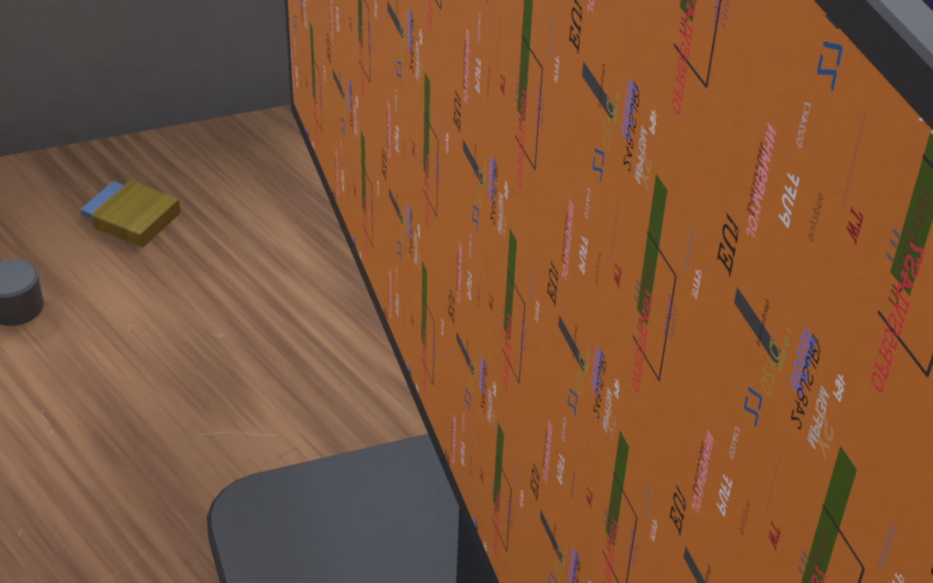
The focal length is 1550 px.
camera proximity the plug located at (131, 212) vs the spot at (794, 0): the spot at (794, 0)
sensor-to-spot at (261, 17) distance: 84.0 cm
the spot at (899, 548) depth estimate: 25.1 cm
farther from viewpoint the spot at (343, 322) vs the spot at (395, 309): the spot at (343, 322)
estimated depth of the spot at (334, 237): 80.0 cm
